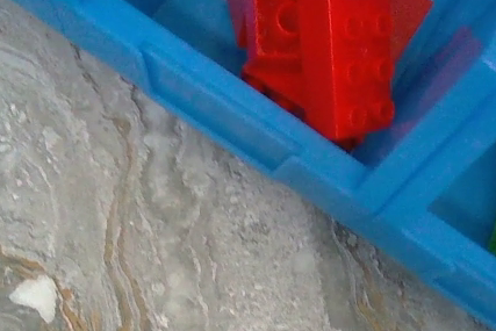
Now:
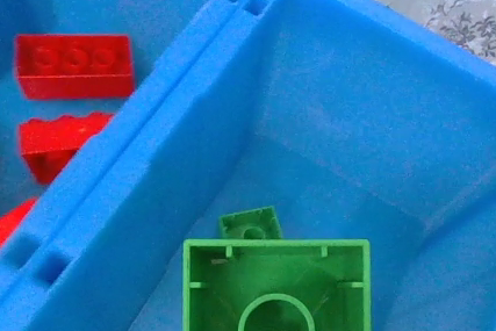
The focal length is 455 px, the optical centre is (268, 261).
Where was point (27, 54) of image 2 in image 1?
out of view
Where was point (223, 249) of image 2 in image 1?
moved
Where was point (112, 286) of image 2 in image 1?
hidden
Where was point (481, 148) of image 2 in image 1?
out of view
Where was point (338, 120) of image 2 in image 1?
out of view
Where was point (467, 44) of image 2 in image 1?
out of view
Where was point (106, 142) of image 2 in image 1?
out of view
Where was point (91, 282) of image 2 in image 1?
out of view
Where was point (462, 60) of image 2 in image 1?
out of view
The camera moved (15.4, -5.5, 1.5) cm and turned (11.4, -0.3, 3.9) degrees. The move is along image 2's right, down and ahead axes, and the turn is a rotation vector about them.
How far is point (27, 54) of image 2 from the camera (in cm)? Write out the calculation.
Match in image 1: out of view, so can't triangulate
Depth by eye ≈ 26.1 cm
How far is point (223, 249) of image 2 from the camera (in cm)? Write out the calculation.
Match in image 1: it moved, so can't triangulate
Depth by eye ≈ 7.8 cm
